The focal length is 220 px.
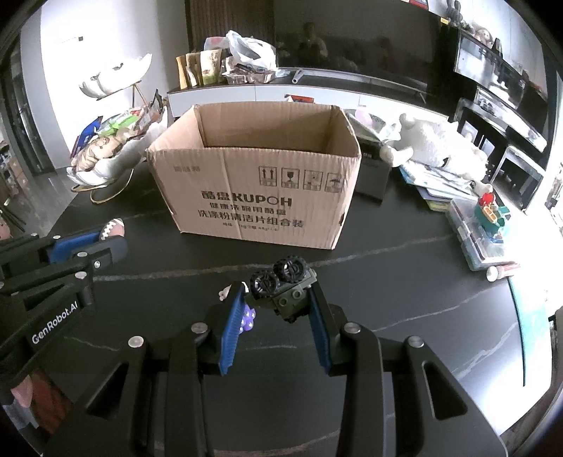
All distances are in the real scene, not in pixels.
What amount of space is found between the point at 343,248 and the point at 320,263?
0.044 m

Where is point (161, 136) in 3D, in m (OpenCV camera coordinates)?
(-0.146, -0.118, 0.229)

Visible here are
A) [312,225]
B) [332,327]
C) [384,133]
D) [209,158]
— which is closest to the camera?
[332,327]

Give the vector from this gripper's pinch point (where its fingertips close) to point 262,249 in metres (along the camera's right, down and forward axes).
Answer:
(-0.021, -0.008, 0.173)

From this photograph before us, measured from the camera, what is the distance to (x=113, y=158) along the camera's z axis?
0.967 feet

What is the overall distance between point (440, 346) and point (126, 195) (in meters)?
0.627

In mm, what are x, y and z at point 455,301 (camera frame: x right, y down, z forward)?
(269, 109, 229)

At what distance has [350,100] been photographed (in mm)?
1085

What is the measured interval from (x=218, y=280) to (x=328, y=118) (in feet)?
0.902

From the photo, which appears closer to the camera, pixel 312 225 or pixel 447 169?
pixel 312 225

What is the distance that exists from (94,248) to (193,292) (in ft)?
0.556

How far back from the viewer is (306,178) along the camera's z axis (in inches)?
8.01

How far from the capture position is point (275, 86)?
1.106 m

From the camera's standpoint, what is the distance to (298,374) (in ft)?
0.642

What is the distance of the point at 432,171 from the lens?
0.387 m

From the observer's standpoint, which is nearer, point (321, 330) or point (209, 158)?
point (321, 330)

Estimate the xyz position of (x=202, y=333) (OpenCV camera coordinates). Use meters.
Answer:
(-0.028, 0.040, 0.072)

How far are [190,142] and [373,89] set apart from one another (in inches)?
53.65

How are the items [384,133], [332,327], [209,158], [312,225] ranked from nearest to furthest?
[332,327], [209,158], [312,225], [384,133]

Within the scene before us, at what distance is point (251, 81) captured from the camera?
43.27 inches

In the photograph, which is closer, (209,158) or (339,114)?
(209,158)

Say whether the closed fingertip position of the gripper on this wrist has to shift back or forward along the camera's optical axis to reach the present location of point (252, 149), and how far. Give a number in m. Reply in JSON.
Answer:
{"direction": "forward", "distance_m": 0.058}

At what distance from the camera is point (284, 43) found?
3.685ft

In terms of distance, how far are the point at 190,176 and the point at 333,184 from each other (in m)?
0.152

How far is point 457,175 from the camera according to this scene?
378 millimetres

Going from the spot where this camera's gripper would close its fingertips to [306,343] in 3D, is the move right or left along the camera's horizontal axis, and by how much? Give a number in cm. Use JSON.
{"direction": "right", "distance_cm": 3.2}

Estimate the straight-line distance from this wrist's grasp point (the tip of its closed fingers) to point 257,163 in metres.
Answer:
0.121
